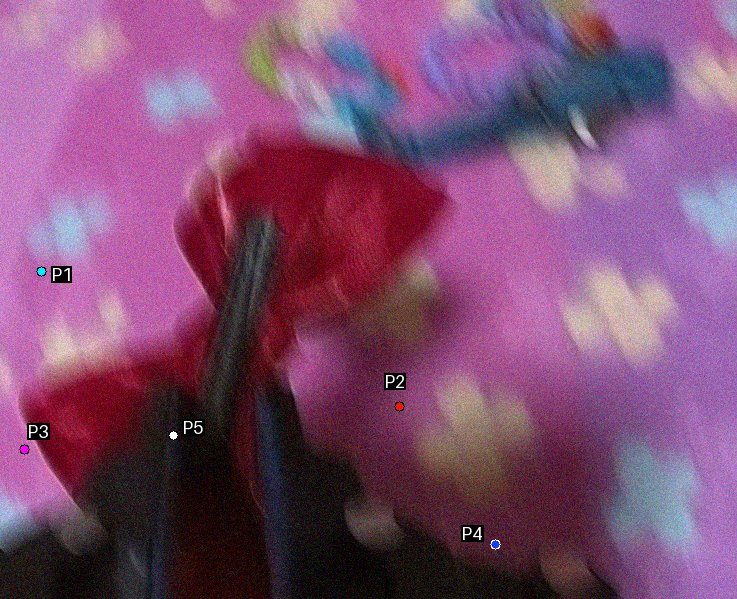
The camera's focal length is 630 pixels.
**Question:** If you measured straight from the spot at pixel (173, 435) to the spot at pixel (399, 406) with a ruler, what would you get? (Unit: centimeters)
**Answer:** I'd say 13.7 centimeters.

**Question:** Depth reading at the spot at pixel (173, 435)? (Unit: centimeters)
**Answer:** Close to 9.9 centimeters.

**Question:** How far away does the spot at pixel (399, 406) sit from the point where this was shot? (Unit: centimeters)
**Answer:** 22.8 centimeters, roughly.

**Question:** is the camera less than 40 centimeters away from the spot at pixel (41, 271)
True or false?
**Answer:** true

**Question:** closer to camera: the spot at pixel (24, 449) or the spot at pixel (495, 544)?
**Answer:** I'd say the spot at pixel (495, 544).

